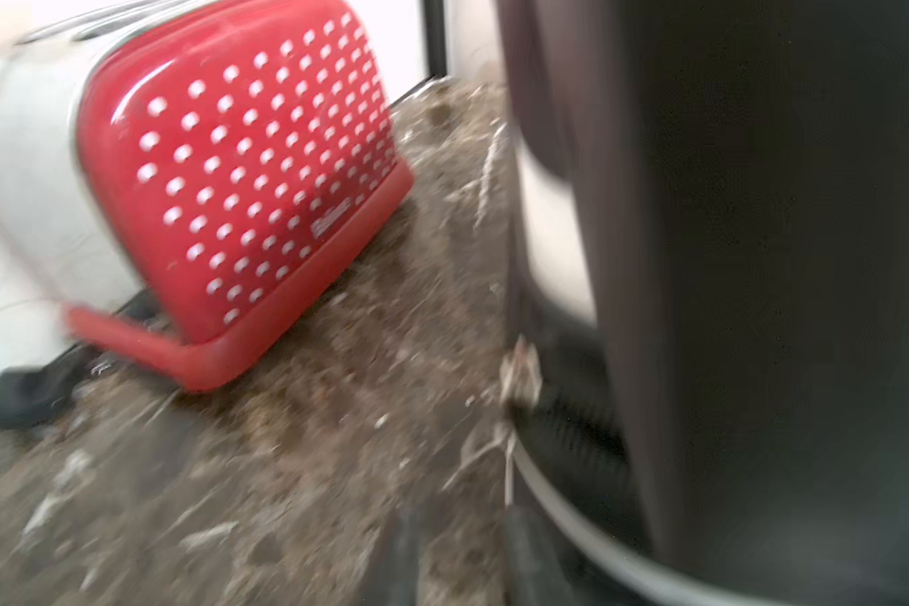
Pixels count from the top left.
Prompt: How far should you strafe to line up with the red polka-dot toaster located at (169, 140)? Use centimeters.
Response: 15.4 centimeters to the left

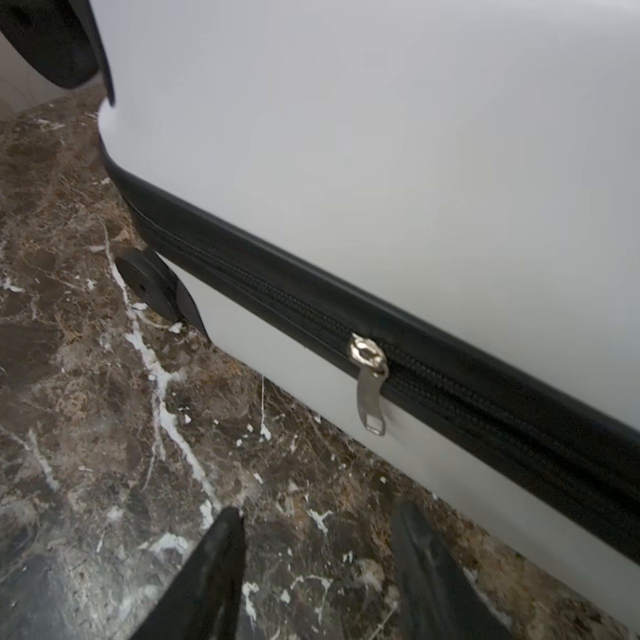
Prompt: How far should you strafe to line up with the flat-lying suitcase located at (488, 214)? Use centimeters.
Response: 3.4 centimeters to the right

